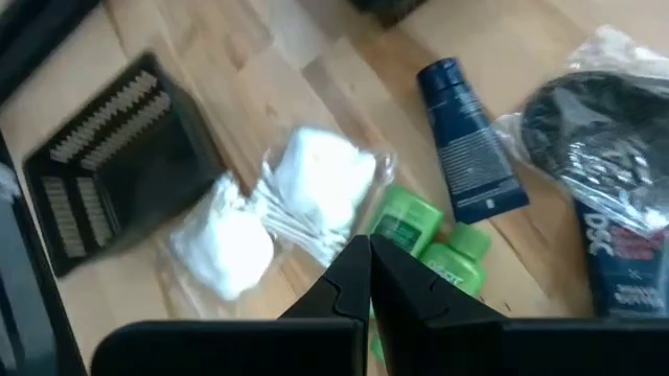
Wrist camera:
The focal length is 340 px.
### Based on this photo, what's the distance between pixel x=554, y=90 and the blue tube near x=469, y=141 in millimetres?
About 60 millimeters

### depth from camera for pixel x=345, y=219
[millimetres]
About 229 millimeters

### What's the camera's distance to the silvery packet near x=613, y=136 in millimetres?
About 188 millimeters

